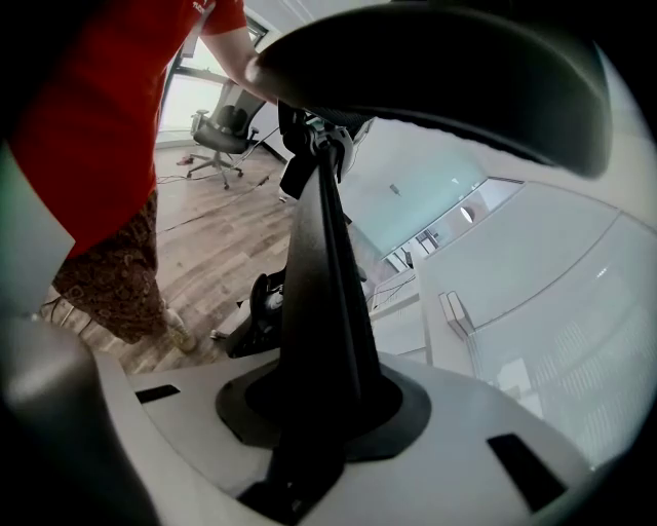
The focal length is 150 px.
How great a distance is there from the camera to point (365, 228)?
2.86 m

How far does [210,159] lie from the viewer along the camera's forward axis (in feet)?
4.36

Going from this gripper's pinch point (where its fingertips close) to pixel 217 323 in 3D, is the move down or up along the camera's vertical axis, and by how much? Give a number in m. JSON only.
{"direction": "down", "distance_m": 0.294}

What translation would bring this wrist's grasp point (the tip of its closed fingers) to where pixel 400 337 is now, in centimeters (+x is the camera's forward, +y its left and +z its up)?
(103.0, -59.6, -53.1)

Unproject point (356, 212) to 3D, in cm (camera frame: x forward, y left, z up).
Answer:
(274.6, -51.5, 99.6)

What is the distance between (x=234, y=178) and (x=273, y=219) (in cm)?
79.0

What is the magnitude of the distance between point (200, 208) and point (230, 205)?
0.986 feet

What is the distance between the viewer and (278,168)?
8.091ft

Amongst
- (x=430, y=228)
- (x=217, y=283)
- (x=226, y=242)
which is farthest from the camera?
(x=430, y=228)

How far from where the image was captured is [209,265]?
949 mm

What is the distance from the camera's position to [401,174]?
2.19m

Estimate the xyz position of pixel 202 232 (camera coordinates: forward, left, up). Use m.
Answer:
(1.031, 1.014, 0.269)

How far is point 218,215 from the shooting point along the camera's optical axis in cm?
120.9

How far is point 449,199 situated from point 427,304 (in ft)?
8.47

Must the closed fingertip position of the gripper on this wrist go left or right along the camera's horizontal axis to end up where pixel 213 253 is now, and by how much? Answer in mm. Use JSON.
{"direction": "left", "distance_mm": 869}

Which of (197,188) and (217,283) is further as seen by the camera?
(197,188)

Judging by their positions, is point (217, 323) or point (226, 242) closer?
point (217, 323)

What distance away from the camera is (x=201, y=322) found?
73.6 centimetres

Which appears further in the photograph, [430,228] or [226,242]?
[430,228]

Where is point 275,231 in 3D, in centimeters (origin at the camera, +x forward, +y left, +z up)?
(157.1, 56.4, 36.5)

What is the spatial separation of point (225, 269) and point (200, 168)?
4.555 feet

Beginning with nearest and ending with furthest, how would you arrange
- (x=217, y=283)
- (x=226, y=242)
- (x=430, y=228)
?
(x=217, y=283) < (x=226, y=242) < (x=430, y=228)

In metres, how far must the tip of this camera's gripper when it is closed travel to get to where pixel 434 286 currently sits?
0.89

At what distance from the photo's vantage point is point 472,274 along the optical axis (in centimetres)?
99.4

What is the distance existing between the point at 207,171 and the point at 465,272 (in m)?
2.85

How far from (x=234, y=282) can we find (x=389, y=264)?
280.9 centimetres

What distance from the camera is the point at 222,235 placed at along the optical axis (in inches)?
44.84
